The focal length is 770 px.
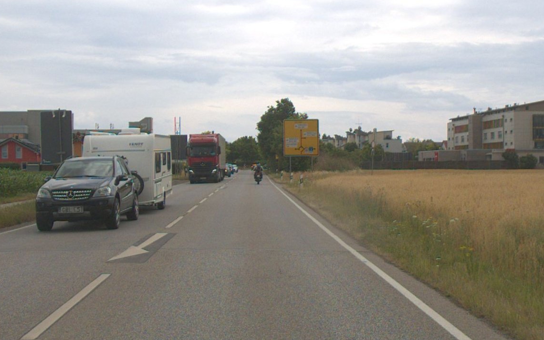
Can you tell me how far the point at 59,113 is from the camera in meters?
30.2

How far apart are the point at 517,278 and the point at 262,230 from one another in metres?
9.10

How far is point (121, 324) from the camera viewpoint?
23.7ft

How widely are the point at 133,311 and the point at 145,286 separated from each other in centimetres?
153

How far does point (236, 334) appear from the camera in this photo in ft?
22.6

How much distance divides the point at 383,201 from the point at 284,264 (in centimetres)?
946

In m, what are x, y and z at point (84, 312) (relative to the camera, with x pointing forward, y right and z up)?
(7.79, -1.90, -1.37)

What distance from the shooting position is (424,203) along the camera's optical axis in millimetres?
17649

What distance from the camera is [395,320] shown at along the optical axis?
768 cm

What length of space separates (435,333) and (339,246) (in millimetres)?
7503

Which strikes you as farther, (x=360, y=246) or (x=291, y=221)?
(x=291, y=221)

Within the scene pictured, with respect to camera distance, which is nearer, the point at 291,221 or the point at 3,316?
the point at 3,316

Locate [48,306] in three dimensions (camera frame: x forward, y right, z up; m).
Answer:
(8.19, -2.38, -1.38)

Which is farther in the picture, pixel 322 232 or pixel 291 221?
pixel 291 221

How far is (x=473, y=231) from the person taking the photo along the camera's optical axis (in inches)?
537

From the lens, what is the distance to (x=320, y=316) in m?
7.72

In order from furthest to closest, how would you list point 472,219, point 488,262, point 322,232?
point 322,232
point 472,219
point 488,262

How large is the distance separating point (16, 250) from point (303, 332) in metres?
8.29

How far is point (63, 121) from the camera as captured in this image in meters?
30.2

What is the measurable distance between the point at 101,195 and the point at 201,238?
4209 millimetres

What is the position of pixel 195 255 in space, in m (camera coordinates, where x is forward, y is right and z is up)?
(12.77, -1.26, -1.35)

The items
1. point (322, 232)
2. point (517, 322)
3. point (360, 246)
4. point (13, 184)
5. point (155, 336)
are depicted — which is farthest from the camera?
point (13, 184)

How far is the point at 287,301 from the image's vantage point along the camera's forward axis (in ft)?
28.1
